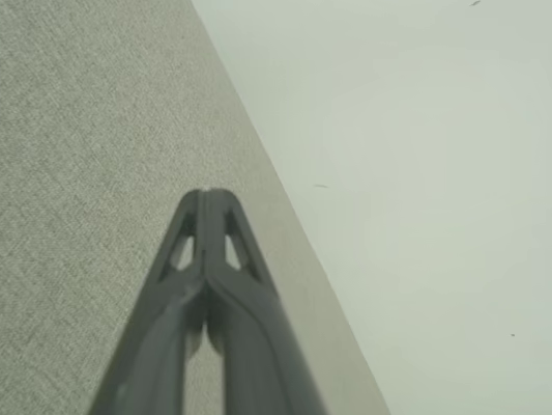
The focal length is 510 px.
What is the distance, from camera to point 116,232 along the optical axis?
0.682 feet

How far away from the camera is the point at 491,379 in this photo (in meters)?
0.947

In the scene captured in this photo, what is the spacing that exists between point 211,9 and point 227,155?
31.3 cm

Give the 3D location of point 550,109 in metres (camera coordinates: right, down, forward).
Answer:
(0.315, -0.115, 0.623)

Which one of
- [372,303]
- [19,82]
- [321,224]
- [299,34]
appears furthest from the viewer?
[372,303]

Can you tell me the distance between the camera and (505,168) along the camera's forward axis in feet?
2.231

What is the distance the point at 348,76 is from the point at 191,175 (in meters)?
0.392

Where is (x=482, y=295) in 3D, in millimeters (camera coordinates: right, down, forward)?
(304, 128, 825)

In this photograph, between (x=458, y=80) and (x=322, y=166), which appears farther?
(x=322, y=166)

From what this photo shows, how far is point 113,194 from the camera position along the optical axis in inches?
8.24

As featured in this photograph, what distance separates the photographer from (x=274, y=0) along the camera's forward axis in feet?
1.862

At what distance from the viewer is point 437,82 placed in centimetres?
61.5

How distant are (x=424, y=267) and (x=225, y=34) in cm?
45.4

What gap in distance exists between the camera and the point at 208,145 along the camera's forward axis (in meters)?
0.316

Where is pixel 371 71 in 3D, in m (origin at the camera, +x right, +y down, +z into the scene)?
(0.113, -0.163, 0.614)

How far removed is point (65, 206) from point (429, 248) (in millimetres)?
671

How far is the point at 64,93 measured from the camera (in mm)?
191

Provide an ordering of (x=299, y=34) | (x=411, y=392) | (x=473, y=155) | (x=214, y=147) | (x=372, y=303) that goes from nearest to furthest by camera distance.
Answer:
(x=214, y=147) < (x=299, y=34) < (x=473, y=155) < (x=372, y=303) < (x=411, y=392)

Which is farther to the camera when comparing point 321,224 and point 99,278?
point 321,224

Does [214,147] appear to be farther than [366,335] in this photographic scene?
No

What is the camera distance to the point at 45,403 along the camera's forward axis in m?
0.164

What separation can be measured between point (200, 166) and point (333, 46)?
361 mm
